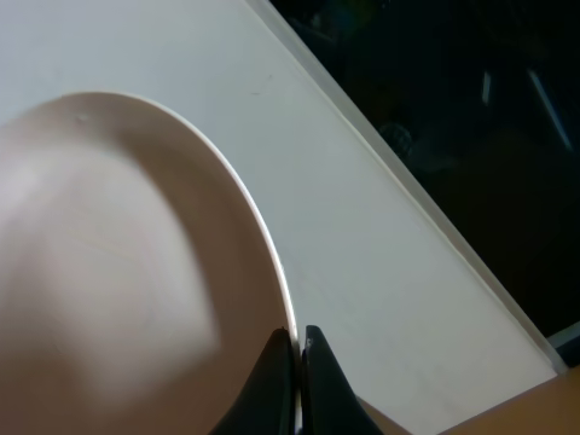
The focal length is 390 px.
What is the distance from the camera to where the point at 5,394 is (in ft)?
0.452

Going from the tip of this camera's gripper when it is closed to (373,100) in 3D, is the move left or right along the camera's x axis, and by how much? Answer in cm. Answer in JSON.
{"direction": "right", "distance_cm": 13.0}

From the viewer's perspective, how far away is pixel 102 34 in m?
0.445

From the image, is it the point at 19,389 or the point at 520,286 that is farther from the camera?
the point at 520,286

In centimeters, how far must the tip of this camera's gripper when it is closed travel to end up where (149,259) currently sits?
6.4

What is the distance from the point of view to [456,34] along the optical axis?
0.569 meters

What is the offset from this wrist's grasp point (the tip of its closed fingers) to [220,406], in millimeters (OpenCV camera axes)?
(-21, 22, 23)

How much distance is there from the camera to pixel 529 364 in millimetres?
847

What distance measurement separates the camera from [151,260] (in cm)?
13.3

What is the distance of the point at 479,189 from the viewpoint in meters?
0.680

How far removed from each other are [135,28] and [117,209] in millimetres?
396

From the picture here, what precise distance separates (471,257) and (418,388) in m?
0.349

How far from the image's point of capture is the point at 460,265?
27.66 inches

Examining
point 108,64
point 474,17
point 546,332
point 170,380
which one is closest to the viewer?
point 170,380

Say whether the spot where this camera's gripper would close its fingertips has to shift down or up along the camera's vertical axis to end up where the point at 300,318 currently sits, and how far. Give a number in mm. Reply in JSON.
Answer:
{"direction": "down", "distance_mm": 151}

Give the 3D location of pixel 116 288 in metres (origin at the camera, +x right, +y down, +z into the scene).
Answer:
(-0.060, 0.024, 0.135)

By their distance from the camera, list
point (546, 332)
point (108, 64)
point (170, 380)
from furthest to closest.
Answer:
point (546, 332) → point (108, 64) → point (170, 380)

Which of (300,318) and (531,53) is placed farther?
(300,318)

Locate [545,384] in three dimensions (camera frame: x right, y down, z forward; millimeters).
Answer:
(572, 375, 870)

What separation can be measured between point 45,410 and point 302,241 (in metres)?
0.504

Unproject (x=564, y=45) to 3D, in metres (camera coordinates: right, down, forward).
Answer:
(0.411, -0.257, 0.578)

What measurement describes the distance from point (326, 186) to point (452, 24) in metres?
0.296

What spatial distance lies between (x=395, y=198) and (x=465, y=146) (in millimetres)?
154

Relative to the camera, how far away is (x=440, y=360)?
0.826 metres

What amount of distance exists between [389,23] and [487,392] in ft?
2.675

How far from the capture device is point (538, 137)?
0.641 meters

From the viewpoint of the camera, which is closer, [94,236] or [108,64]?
[94,236]
